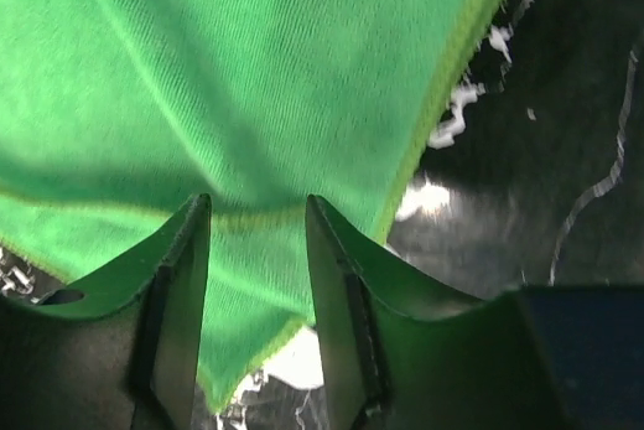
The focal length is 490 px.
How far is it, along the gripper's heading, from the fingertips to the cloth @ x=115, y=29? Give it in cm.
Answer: Looking down the gripper's axis, the fingertips are behind the cloth @ x=115, y=29 by 6.1 centimeters.
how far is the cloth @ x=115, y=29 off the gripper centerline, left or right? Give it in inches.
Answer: Lining my fingers up with the cloth @ x=115, y=29 takes a sideways move of 2.0 inches left.
